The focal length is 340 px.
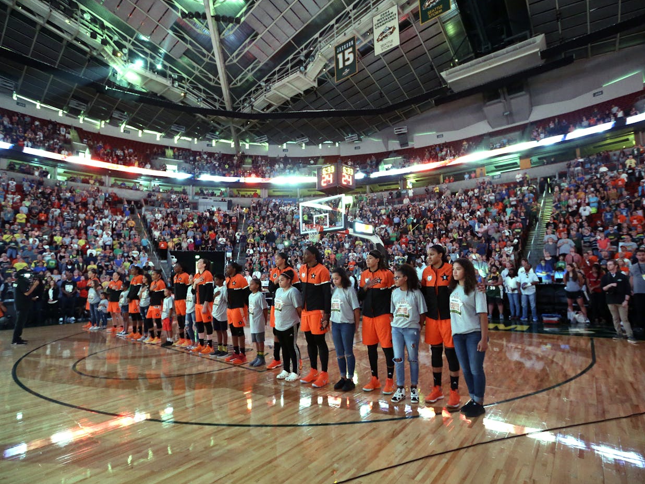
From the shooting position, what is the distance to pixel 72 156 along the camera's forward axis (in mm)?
23940

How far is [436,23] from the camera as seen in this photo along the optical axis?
18253 millimetres

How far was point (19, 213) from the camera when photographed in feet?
55.2

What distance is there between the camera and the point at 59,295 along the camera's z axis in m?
13.0

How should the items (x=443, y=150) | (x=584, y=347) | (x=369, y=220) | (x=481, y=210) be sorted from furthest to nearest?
(x=443, y=150) > (x=369, y=220) > (x=481, y=210) > (x=584, y=347)

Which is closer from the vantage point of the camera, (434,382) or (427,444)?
(427,444)

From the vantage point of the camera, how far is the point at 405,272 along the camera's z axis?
168 inches

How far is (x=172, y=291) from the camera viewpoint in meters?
8.94

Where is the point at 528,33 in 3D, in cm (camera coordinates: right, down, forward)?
(1127, -1135, 1834)

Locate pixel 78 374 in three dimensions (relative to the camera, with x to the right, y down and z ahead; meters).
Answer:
(-4.08, 2.23, 5.82)

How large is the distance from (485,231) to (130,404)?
47.7 feet

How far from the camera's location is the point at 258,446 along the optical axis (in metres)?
3.09

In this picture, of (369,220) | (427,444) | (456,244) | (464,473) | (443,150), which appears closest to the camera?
(464,473)

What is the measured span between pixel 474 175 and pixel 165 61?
22688 mm

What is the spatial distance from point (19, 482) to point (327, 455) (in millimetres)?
2338

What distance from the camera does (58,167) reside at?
79.5ft

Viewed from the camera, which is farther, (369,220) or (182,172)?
(182,172)

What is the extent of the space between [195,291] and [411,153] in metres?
25.6

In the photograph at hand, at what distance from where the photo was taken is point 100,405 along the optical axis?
14.1 feet

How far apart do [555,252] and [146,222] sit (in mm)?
22151

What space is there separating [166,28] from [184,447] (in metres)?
22.3

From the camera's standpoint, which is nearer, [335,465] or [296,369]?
[335,465]

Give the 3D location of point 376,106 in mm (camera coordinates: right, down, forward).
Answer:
(4215, -10583, 26501)
